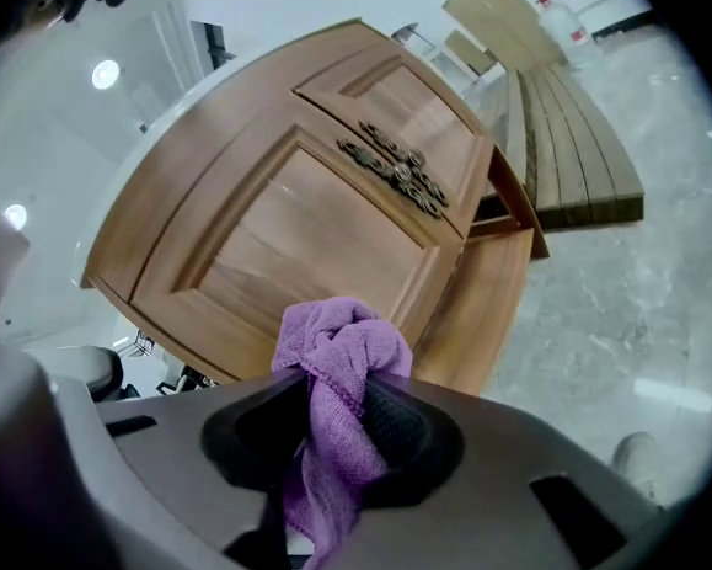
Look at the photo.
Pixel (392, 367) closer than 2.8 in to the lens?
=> No
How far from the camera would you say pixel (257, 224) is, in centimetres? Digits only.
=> 15
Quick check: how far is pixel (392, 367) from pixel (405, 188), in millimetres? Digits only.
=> 182
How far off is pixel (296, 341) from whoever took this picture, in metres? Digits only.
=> 0.10
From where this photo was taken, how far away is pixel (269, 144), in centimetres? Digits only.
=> 14
